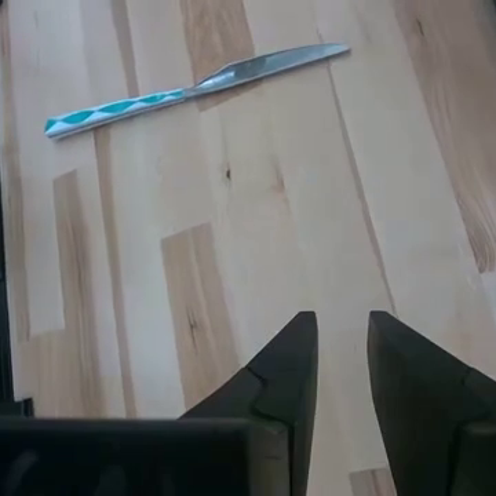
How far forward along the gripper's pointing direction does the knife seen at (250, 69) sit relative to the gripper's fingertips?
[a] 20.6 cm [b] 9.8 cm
a
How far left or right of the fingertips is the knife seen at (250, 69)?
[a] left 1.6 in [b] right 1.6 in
a
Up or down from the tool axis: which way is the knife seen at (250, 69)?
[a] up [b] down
a
